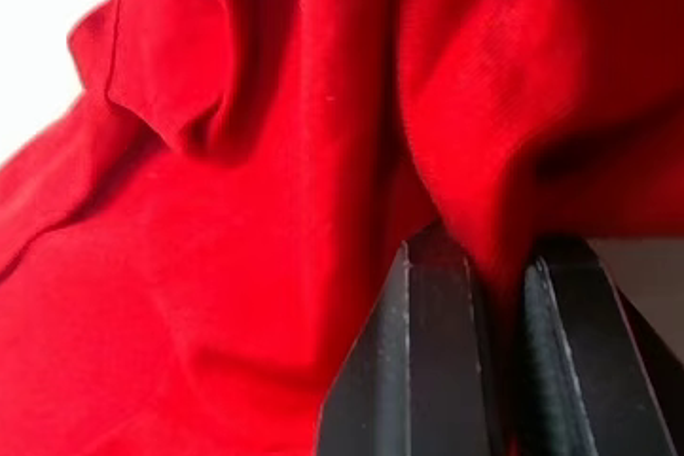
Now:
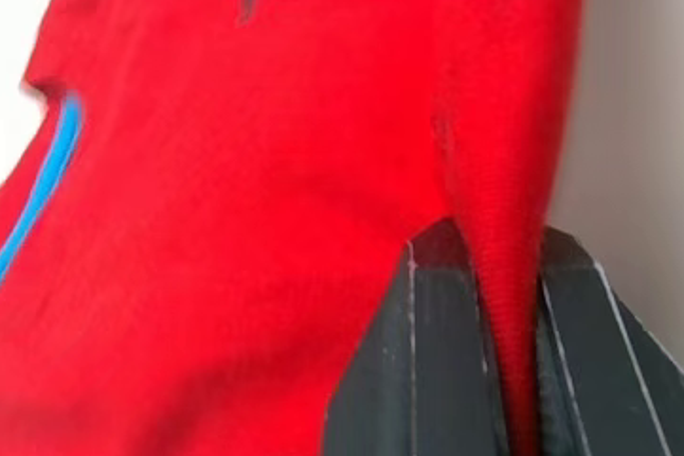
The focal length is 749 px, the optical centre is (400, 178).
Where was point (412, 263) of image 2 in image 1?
on the gripper
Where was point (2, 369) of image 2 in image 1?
out of view
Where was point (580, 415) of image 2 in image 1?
on the gripper
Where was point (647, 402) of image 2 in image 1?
on the gripper
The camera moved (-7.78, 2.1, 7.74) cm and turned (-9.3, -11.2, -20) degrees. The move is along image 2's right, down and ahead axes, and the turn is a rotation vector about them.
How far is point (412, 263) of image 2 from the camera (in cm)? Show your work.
Match in image 1: it moves with the camera, so can't triangulate
Depth ≈ 7.2 cm
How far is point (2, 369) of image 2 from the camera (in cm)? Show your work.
Match in image 1: out of view, so can't triangulate
Depth ≈ 17.7 cm
